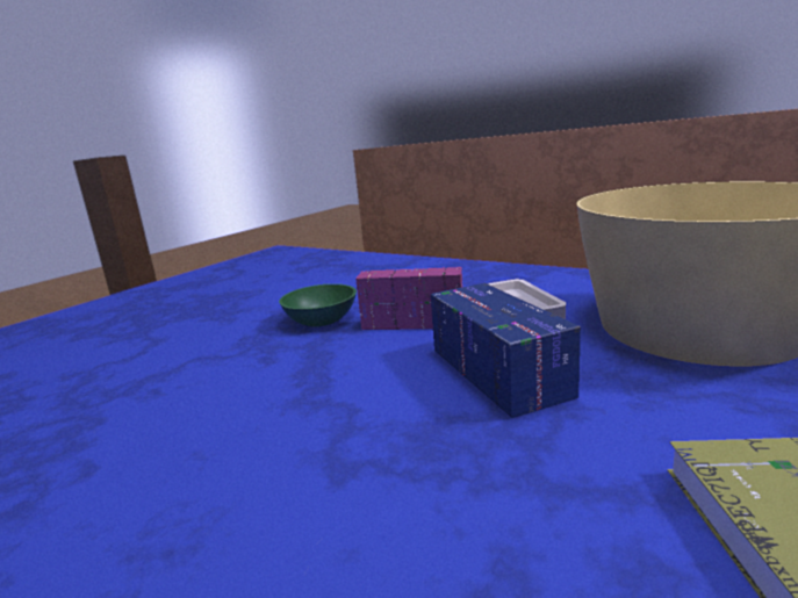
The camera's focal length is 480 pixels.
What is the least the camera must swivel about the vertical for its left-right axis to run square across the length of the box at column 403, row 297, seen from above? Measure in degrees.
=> ~78 deg.
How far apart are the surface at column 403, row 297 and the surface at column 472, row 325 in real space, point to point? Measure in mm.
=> ~135 millimeters.
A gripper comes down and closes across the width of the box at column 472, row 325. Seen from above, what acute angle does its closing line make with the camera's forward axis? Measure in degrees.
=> ~69 deg.
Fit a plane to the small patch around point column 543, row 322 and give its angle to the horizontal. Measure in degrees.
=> ~0 deg.
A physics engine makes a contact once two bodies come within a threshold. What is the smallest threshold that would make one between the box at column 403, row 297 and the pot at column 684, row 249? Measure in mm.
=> ~113 millimeters.
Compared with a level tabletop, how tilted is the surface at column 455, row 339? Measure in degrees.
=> ~90 deg.
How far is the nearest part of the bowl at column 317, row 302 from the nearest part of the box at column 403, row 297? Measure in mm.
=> ~12 millimeters.
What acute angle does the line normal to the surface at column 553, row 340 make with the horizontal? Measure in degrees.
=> ~1 deg.
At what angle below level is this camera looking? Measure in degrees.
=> ~19 deg.
